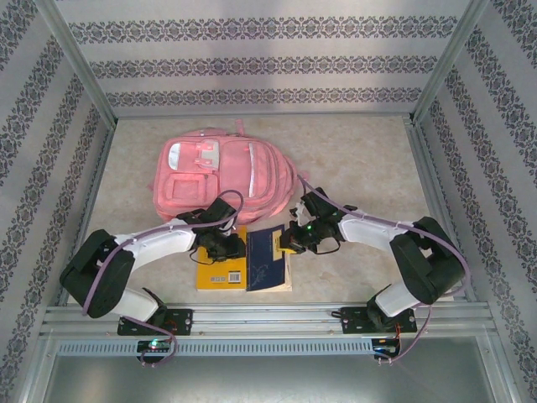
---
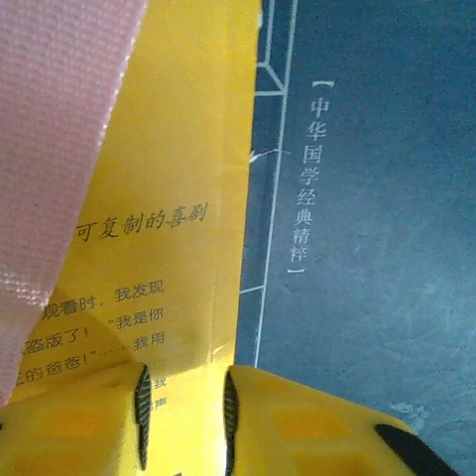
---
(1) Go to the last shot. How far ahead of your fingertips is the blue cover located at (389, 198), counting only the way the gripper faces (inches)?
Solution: The fingertips would draw even with the blue cover located at (389, 198) after a forward move of 1.1 inches.
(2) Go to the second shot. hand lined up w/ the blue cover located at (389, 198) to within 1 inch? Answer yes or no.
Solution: No
